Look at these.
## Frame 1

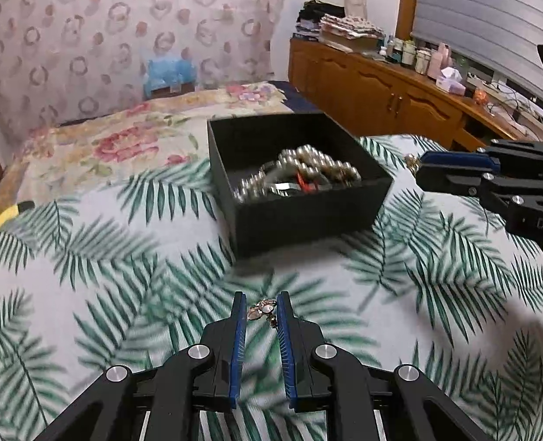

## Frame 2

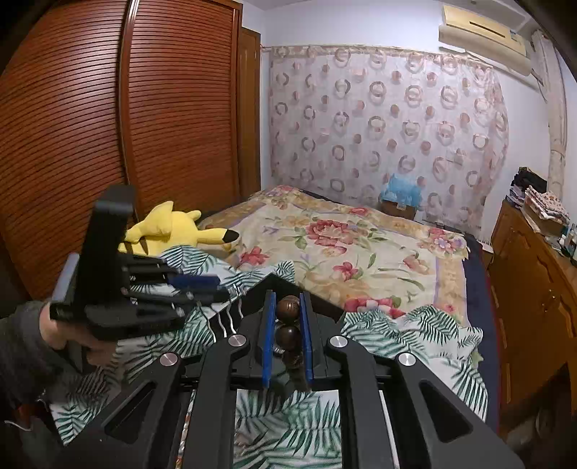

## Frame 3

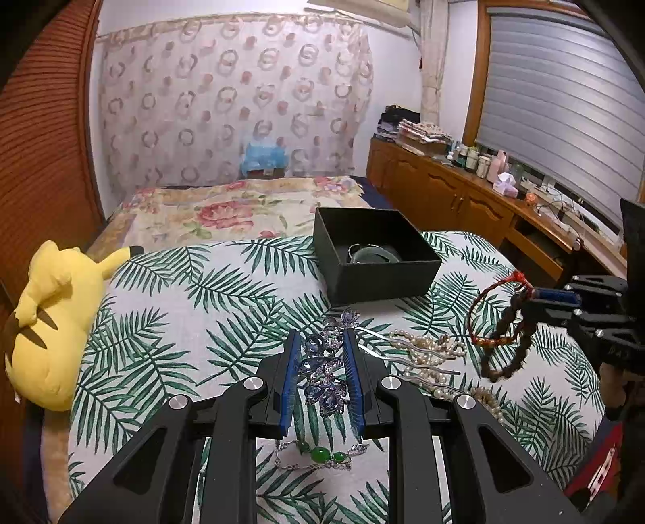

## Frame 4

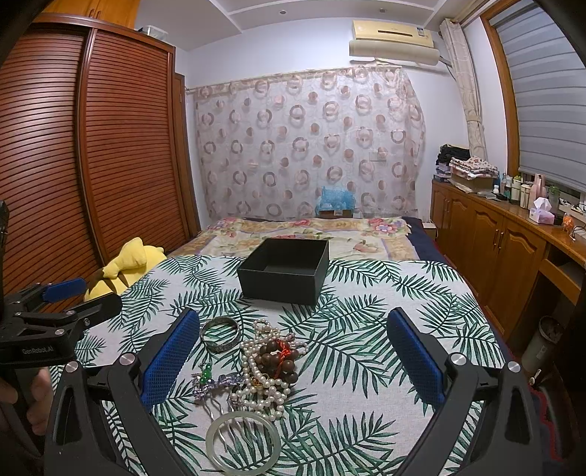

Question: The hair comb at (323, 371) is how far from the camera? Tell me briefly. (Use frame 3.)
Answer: The hair comb at (323, 371) sits about 13.3 cm away.

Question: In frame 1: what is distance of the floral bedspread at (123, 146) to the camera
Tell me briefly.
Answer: About 87.4 cm.

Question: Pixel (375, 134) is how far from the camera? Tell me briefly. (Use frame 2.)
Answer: About 166.4 cm.

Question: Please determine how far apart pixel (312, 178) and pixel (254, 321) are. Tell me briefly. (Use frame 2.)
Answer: Close to 220.8 cm.

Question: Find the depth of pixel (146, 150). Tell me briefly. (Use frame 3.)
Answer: Roughly 143.4 cm from the viewpoint.

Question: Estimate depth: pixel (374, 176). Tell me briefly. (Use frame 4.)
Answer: The camera is 205.8 cm from pixel (374, 176).

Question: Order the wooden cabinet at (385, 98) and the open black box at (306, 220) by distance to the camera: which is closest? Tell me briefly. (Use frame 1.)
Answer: The open black box is closer.

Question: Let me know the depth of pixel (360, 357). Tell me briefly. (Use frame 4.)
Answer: 24.3 cm from the camera.

